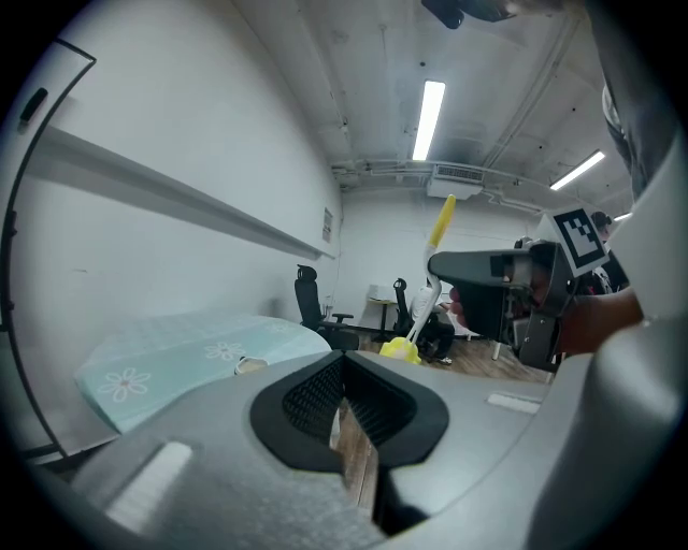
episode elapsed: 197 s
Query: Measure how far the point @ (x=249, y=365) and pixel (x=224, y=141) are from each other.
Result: Around 4 feet.
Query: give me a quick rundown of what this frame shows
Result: It's a fisheye view of a white-walled room with strip lights on the ceiling and black office chairs in the background. A gripper with dark textured jaws fills the foreground, next to a table with a light blue flowered cover. On the right, a second gripper with a black and white square marker is holding a brush-like tool with a yellow-tipped handle.
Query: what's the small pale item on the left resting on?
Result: It's resting on the light blue cover with white flowers.
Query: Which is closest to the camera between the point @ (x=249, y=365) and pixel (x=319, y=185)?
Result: The point @ (x=249, y=365).
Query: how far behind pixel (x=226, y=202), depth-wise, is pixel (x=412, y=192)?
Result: Around 8 feet.
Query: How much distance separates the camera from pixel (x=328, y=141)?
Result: Around 7 feet.
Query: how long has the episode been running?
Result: It's been running for 197 s.
